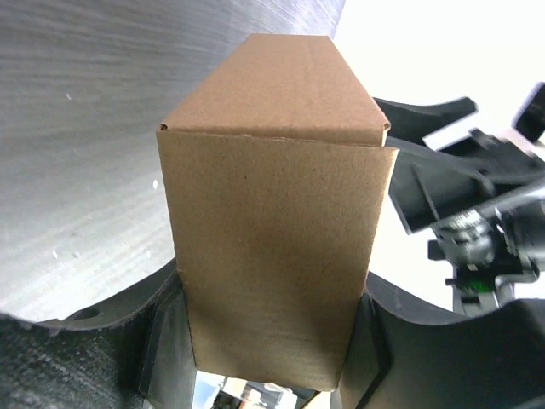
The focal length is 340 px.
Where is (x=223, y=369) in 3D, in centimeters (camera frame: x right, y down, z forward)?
(-1.9, 6.2, 12.6)

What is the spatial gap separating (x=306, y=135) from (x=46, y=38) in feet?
0.361

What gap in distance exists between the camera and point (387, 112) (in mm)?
296

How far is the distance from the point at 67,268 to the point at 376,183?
6.67 inches

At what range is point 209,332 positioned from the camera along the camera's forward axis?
0.379 feet

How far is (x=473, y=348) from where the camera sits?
0.205ft

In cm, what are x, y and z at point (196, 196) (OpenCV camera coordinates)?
(-2.0, -0.3, 8.7)

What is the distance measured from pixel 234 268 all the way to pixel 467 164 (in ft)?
0.657

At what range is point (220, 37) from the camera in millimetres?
239

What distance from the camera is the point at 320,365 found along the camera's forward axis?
119 mm

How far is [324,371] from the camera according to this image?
12.1cm

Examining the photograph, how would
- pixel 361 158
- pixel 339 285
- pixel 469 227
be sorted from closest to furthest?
1. pixel 361 158
2. pixel 339 285
3. pixel 469 227

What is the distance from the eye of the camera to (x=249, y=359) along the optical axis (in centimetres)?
12.1

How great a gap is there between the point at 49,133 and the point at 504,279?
0.381 metres

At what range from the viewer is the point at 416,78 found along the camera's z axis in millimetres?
642

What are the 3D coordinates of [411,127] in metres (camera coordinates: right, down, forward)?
(0.127, -0.072, 0.305)

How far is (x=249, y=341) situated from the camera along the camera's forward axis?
11.6 cm

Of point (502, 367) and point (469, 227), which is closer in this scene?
point (502, 367)

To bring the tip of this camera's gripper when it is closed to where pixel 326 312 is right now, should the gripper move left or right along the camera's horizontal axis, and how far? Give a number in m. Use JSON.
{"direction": "right", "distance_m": 0.020}

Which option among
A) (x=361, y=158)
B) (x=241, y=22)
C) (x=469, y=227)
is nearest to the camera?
(x=361, y=158)

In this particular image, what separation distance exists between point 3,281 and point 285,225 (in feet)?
0.435

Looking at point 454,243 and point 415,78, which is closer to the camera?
point 454,243

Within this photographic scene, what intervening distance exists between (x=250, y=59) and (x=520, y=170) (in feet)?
0.656

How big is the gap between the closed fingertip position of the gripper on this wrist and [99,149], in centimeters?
9.8

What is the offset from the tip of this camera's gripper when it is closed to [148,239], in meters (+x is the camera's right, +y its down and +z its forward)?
(-0.090, 0.007, 0.100)

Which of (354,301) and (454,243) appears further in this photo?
(454,243)

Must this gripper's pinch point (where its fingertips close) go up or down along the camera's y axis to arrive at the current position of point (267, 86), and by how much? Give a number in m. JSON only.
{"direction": "up", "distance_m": 0.056}
